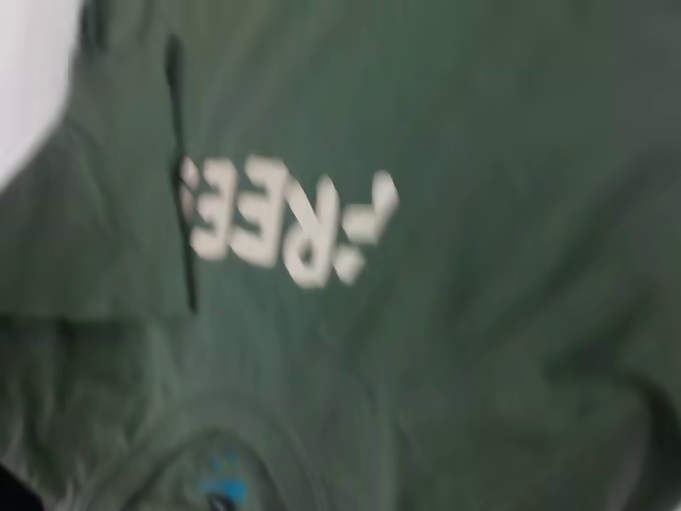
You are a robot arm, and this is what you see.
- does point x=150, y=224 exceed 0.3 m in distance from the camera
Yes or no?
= yes
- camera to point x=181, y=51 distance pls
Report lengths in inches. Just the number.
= 17.2
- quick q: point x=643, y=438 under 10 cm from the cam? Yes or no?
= no
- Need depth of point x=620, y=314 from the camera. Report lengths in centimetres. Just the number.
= 23.4
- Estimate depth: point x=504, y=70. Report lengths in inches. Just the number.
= 10.7
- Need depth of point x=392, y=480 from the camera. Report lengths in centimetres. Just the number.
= 28.4
